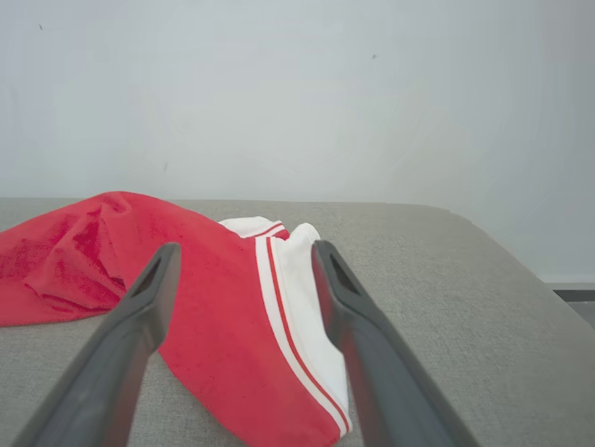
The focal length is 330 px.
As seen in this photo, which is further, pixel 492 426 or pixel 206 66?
pixel 206 66

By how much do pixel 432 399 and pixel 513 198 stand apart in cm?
81.3

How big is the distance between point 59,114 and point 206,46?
0.308 meters

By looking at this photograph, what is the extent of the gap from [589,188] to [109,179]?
1.015m

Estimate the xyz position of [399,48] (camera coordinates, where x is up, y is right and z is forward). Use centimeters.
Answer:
(29.9, 17.2, 59.6)

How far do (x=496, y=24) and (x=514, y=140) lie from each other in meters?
0.216

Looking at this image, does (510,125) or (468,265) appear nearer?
(468,265)

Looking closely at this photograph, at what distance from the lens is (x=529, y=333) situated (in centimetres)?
30.0

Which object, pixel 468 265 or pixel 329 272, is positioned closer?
pixel 329 272

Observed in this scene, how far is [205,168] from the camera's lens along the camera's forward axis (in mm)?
647

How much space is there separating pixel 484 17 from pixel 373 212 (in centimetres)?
39.7

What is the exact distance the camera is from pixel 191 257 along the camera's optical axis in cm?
25.8

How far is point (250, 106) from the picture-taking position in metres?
0.608

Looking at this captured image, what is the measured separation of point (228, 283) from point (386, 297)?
0.507 ft

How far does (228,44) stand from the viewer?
1.840 feet

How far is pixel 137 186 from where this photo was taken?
2.111 ft

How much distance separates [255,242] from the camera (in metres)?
0.277

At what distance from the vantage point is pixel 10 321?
0.752 feet

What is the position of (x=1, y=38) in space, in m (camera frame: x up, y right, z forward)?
(0.326, -0.514, 0.509)

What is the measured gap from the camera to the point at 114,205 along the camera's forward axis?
0.281 meters

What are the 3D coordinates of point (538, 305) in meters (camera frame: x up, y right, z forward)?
(-0.082, 0.240, 0.343)

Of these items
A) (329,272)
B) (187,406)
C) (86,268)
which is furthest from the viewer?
(86,268)

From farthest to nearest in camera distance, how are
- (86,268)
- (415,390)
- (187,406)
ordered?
1. (86,268)
2. (187,406)
3. (415,390)
